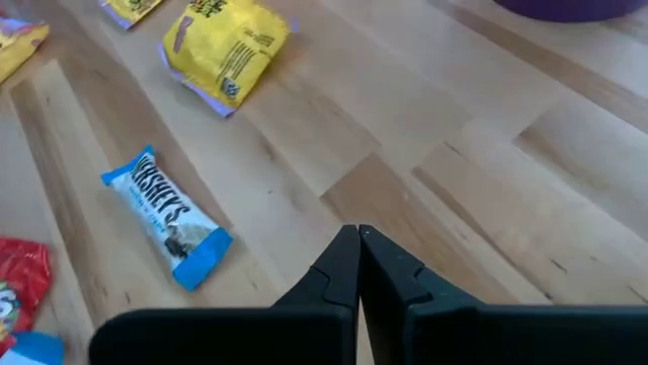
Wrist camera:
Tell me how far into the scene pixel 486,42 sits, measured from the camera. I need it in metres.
0.188 metres

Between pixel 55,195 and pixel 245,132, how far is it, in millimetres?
132 millimetres

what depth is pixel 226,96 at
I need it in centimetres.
20.7 centimetres

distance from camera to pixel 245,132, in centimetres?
19.8 centimetres

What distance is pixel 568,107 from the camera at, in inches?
6.4 inches

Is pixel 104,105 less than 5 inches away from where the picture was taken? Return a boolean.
false

